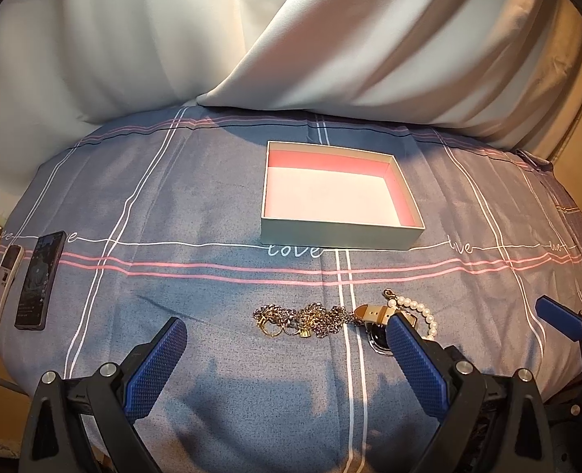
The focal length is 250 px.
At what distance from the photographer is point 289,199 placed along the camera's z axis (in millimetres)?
351

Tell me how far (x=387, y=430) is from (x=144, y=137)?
2.080 ft

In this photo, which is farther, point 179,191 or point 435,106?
point 435,106

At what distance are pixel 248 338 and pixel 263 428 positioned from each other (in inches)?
3.57

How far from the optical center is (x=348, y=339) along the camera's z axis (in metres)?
0.239

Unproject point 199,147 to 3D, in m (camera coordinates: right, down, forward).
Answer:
(-0.167, -0.165, 0.420)

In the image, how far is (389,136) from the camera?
1.567 feet

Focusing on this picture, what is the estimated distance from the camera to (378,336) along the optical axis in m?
0.237

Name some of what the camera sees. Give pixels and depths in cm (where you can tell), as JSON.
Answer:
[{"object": "open gift box", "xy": [342, 232], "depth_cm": 28.5}, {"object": "pale handset", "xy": [3, 285]}, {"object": "blue bedsheet", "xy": [190, 199], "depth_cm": 33.9}, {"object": "dark phone", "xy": [39, 280]}]

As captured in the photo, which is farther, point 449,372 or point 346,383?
point 346,383

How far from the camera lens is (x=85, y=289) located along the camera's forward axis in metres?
0.236

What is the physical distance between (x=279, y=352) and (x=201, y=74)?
53.6cm

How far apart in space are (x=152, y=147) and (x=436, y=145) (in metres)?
0.619

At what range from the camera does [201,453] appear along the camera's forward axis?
14.8 centimetres

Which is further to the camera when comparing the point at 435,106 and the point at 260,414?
the point at 435,106

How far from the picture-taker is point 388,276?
291 mm

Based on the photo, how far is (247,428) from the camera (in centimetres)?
16.9

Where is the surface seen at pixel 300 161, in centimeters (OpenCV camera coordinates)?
(1.6, -11.8, 38.1)
